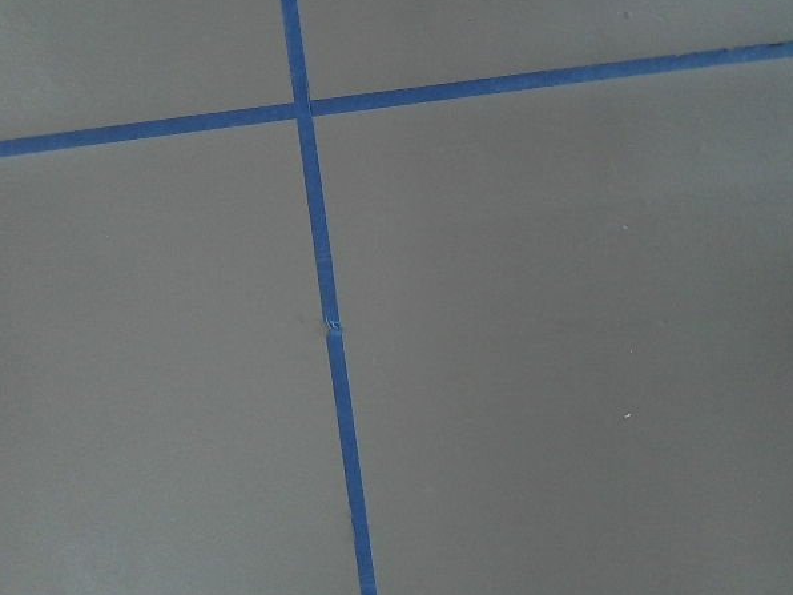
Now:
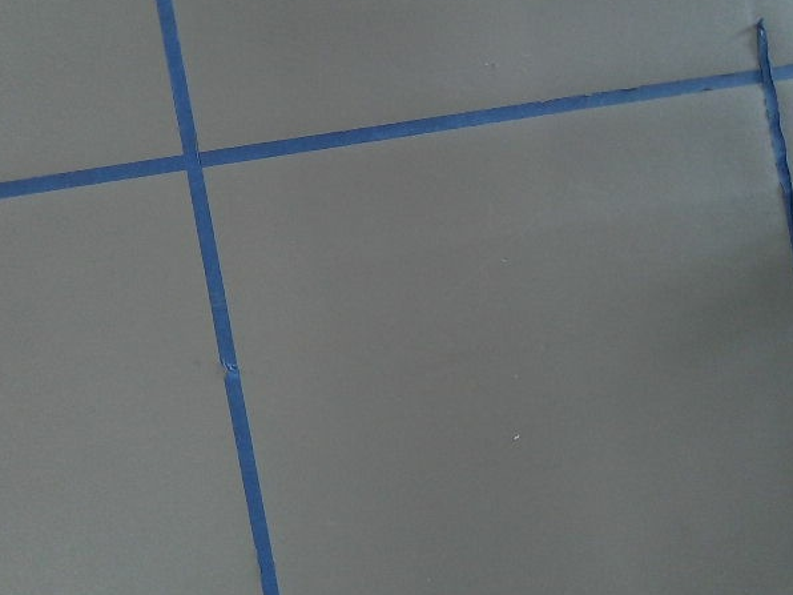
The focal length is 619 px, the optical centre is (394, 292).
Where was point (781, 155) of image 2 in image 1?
out of view
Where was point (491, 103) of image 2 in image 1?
[621, 55]
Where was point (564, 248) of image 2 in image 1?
[692, 216]
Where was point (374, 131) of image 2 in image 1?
[493, 82]
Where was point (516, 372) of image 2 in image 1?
[631, 346]
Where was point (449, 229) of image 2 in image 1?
[567, 191]
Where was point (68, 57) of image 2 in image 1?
out of view
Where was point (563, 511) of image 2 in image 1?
[671, 496]
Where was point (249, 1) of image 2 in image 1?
out of view
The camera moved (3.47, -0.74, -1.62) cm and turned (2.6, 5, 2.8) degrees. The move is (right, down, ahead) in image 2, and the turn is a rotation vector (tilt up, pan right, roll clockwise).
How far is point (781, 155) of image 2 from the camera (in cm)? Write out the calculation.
In image 1: out of view, so can't triangulate
Depth ≈ 43.9 cm
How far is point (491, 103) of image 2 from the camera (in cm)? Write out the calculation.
In image 1: (621, 55)
Lens distortion: small
Corrected for the turn = (621, 55) rotated by (-2.6, -5, -2.8) degrees = (548, 83)
Parallax in x = 548 − 491 = 57 px
Pixels from centre = 548 − 394 = 154 px
Depth = (focal length × move right − pixels from centre × move ahead) / parallax = (619 × 3.47 − 154 × (-1.62)) / 57 = (2147.93 − (-249.48)) / 57 = 2397.41 / 57 = 42.1 cm
